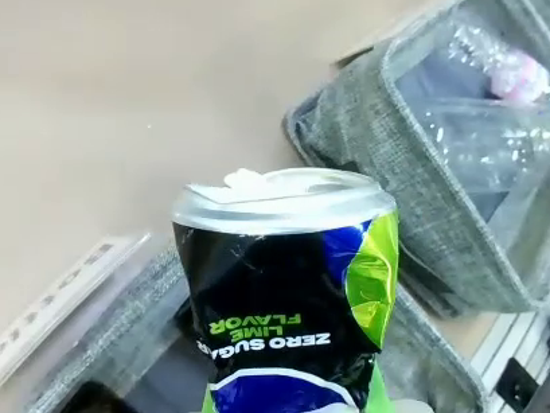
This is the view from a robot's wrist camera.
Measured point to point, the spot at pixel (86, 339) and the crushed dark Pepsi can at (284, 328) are 22.0 cm apart.
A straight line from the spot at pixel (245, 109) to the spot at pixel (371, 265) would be 29.3 cm long.
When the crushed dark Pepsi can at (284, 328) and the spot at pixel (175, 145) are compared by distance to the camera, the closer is the crushed dark Pepsi can at (284, 328).
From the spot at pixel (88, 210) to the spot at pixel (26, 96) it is 10.0 cm.
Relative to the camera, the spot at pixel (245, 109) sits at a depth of 37.6 cm.
